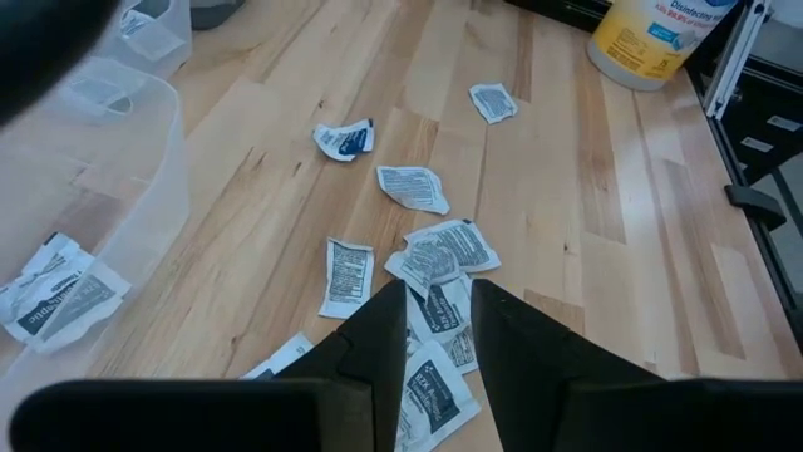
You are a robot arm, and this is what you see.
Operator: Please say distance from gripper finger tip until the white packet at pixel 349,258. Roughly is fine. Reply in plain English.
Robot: 156 millimetres away.
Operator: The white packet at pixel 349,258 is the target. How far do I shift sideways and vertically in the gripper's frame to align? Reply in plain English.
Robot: Shift 45 millimetres to the left and 50 millimetres down.
